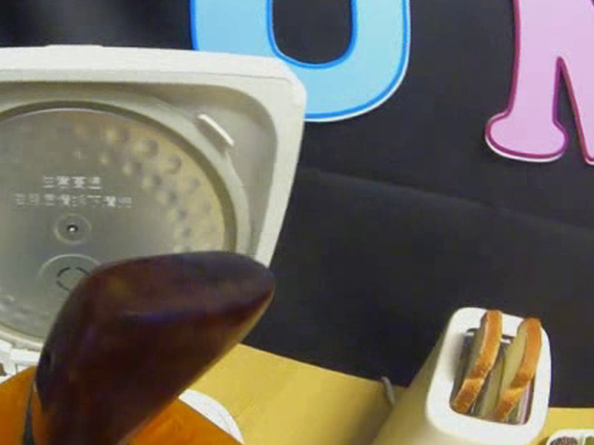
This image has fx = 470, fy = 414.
### Distance of point (165, 65) relative to point (228, 381)? Use centimeters. Reply in plain English.
~45.1 cm

### For point (368, 259) and point (165, 65), whose distance to the camera is larger? Reply in plain English.
Looks like point (368, 259).

### If I drew a straight line from point (334, 424) to point (242, 319), how long would it be? Use centimeters. Reply in plain English.
Close to 48.3 cm.

### What is the distance between point (368, 259) and point (139, 108), measured point to point? Use centimeters. Reply in plain English.
It comes to 50.7 cm.

### Could you estimate how far point (99, 299) is from the camera? Use centimeters. Reply in plain English.
Roughly 6.9 cm from the viewpoint.

### what is distance of point (228, 381) to the camera
Use centimeters. Reply in plain English.
About 53.3 cm from the camera.

